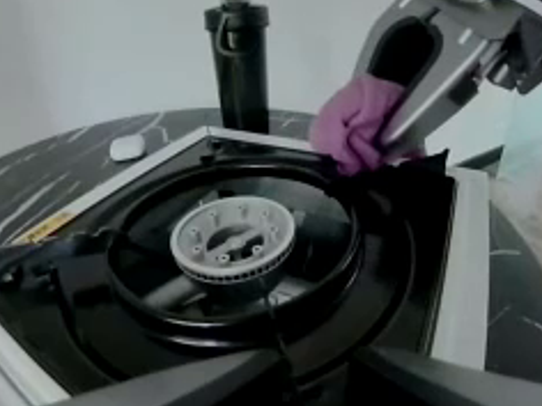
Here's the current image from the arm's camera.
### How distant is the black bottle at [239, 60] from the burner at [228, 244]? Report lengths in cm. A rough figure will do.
approximately 34 centimeters

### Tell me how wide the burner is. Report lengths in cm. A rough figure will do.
approximately 7 centimeters

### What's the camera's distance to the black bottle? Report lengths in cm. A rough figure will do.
approximately 45 centimeters

